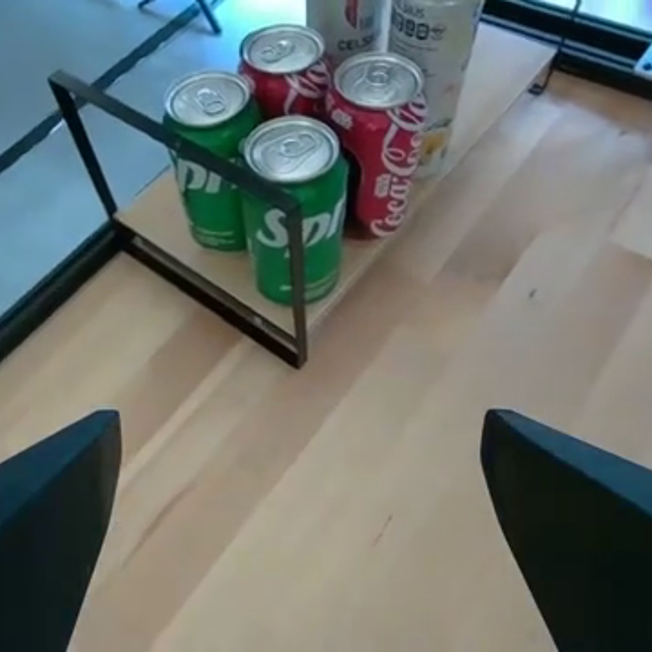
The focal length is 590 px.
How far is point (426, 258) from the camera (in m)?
0.493
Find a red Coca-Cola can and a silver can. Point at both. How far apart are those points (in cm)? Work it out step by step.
Red Coca-Cola can: at (377, 111), depth ≈ 35.0 cm
Silver can: at (422, 35), depth ≈ 36.7 cm
Gap in the image plane ≈ 6.4 cm
Depth gap = 36.7 − 35.0 = 1.7 cm
Distance = √(gap in the image plane² + depth gap²) = √(6.4² + 1.7²) = 6.6 cm
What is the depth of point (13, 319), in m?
0.483
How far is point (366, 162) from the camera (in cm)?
37.7
